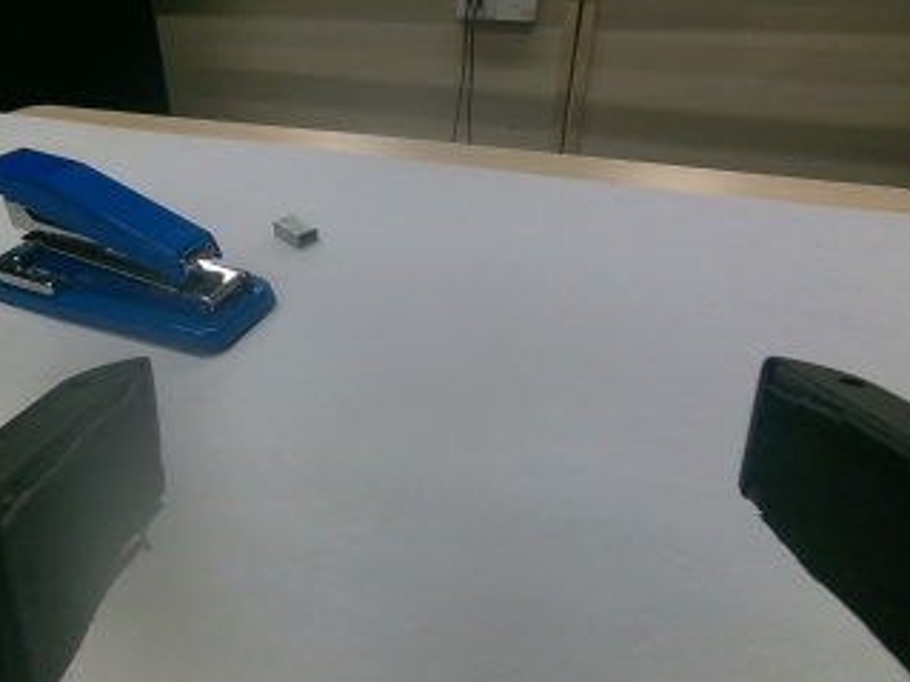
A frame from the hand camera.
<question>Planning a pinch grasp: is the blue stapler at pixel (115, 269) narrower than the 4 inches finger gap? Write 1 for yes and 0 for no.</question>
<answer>1</answer>
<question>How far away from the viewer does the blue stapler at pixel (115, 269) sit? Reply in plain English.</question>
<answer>From the viewpoint of this photo, the blue stapler at pixel (115, 269) is 0.265 metres away.</answer>
